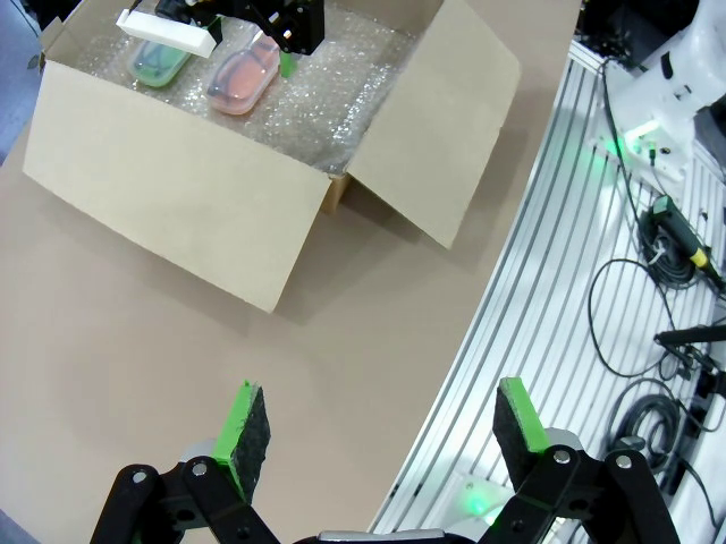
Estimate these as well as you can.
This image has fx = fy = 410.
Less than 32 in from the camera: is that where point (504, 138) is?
Yes

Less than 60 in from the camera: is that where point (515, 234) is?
Yes

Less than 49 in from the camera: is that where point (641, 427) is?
Yes

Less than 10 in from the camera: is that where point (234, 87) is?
No

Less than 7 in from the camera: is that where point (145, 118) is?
No

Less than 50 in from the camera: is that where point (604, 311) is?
Yes

